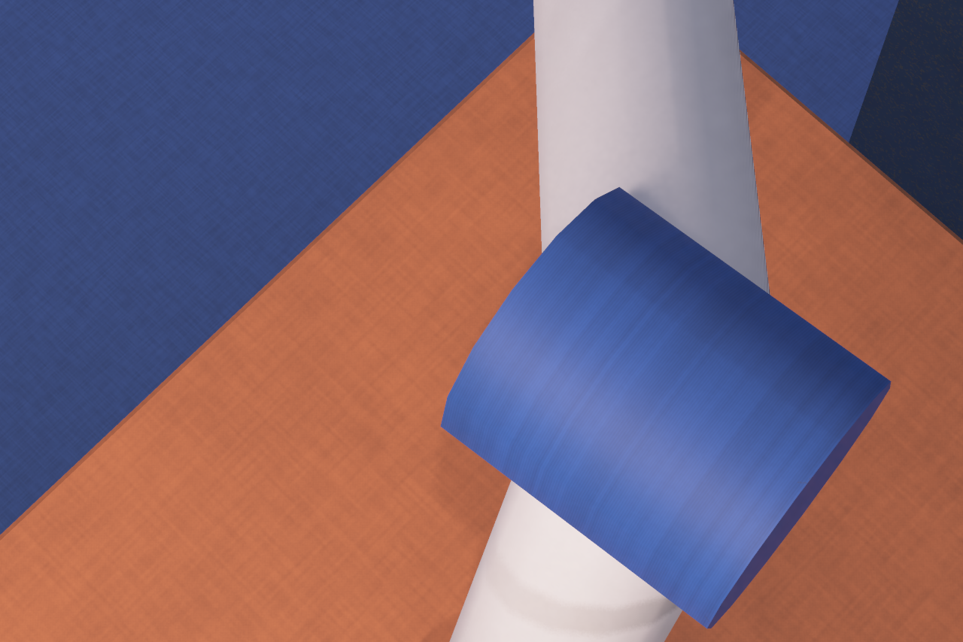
- camera to point (541, 531) distance pls
- 15.6 inches
- How far away does point (754, 288) sit from the point where this was shot?
- 14.8 inches
- depth from camera for point (690, 249)
- 14.8 inches
- What's the distance to point (200, 419) from the camera position?
- 27.1 inches
